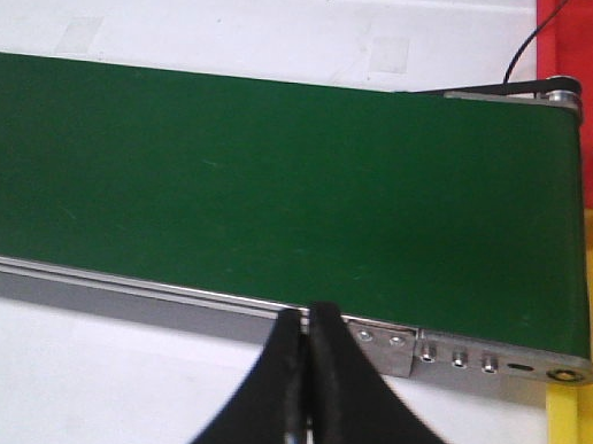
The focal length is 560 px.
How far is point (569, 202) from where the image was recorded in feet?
0.961

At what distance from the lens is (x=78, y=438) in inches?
12.96

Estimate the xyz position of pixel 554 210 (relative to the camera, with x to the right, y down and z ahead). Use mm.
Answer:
(132, -6, 290)

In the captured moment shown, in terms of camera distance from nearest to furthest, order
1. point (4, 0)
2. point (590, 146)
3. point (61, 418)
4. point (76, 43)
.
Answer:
point (61, 418) → point (590, 146) → point (76, 43) → point (4, 0)

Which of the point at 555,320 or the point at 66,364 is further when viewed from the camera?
the point at 66,364

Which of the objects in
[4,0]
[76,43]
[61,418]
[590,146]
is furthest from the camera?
[4,0]

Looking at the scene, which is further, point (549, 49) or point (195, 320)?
point (549, 49)

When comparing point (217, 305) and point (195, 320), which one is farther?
point (195, 320)

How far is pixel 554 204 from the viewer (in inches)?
11.49

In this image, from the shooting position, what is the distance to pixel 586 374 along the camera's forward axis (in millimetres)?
255

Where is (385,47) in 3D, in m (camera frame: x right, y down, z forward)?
(0.073, -0.144, 0.459)

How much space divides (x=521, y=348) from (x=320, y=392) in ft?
0.651

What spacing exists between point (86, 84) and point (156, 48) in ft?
0.426

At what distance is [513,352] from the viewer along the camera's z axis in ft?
0.843

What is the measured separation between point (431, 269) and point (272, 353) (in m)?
0.201

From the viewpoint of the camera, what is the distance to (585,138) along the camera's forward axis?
391 mm

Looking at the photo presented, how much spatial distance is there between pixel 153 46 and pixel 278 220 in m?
0.264

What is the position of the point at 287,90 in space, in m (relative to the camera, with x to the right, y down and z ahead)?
(-0.005, -0.083, 0.351)

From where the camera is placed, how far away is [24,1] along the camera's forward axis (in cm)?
53.4

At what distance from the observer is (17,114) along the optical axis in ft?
1.195

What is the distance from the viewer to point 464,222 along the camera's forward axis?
0.959 feet

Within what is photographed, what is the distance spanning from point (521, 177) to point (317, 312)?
0.229 m

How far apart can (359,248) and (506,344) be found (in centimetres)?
8.2
